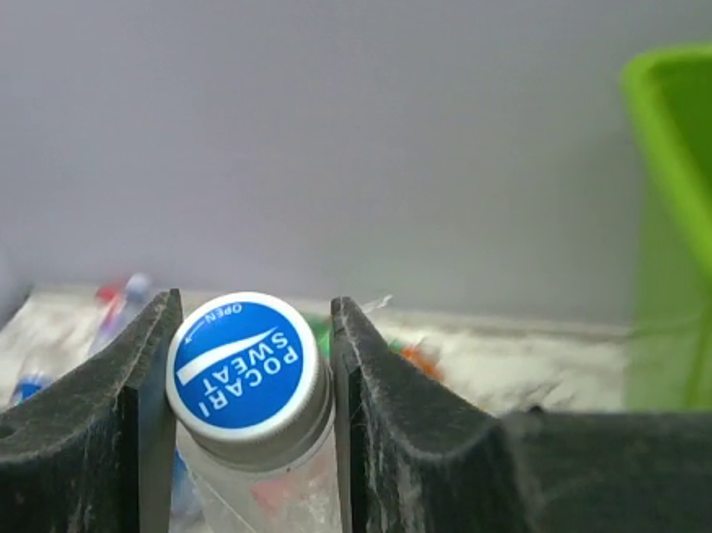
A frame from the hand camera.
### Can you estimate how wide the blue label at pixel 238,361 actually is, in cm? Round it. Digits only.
2

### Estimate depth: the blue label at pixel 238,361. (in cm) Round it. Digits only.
12

